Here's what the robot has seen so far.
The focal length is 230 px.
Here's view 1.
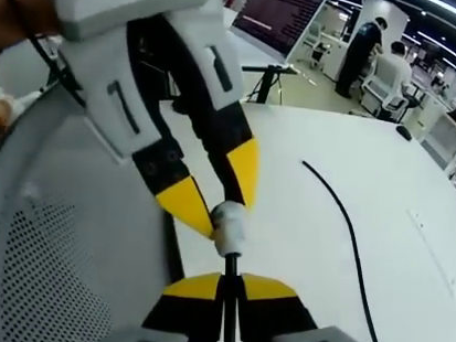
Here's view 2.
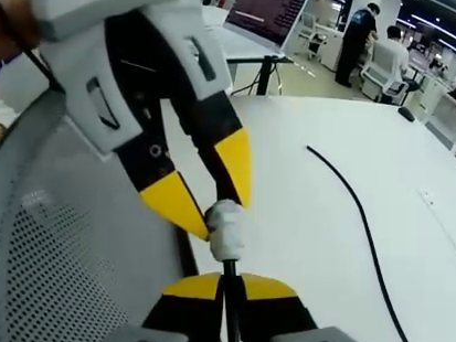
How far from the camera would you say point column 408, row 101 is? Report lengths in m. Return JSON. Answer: {"answer_m": 3.367}
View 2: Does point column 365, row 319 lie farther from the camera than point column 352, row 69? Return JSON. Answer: {"answer": false}
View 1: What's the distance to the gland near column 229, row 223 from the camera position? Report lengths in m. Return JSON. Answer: {"answer_m": 0.124}
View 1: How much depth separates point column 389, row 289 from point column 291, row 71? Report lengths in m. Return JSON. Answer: {"answer_m": 0.258}
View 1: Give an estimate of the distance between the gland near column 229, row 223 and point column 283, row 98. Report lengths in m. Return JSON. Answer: {"answer_m": 2.857}
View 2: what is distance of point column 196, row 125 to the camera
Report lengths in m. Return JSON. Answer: {"answer_m": 0.114}
